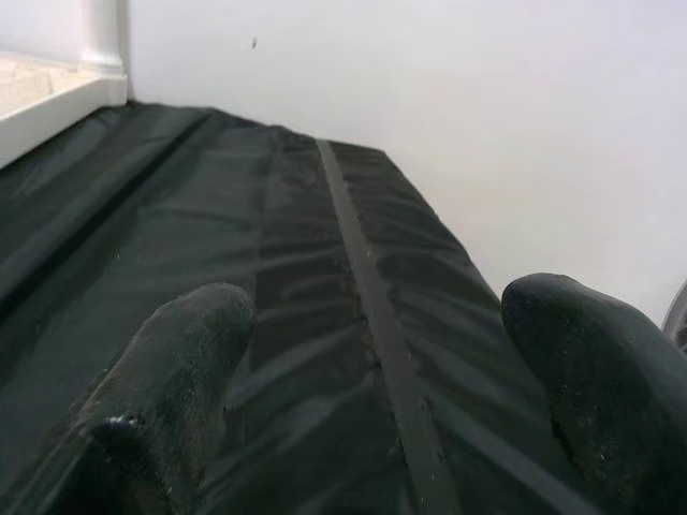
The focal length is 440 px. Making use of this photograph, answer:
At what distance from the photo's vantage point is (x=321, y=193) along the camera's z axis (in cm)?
41.6

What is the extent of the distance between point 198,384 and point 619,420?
0.065 m

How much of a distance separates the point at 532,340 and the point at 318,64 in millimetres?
548

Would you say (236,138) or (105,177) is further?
(236,138)

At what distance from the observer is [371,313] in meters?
0.251

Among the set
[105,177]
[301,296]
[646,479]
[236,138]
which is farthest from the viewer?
[236,138]

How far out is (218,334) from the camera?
0.080 m

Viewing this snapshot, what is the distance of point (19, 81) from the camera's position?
1.518 ft

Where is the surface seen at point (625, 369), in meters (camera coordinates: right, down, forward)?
(0.043, 0.018, 0.065)

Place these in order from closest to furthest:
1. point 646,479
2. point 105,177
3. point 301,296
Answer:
point 646,479 < point 301,296 < point 105,177

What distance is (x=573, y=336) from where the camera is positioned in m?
0.077

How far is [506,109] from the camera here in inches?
24.06

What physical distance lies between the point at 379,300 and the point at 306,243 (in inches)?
3.20

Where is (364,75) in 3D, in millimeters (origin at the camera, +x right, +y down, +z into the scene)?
(29, -234, 576)

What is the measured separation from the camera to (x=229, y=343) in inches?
3.34

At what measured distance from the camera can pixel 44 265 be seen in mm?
228

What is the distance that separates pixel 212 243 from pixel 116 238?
0.190 ft

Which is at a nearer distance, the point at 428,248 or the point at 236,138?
the point at 428,248

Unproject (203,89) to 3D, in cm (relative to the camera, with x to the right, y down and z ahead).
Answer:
(-18.2, -21.3, 56.8)

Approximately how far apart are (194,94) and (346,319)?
0.453m

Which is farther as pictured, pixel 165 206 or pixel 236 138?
pixel 236 138

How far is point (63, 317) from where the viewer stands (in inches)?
8.21

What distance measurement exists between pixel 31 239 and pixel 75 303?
5.4cm
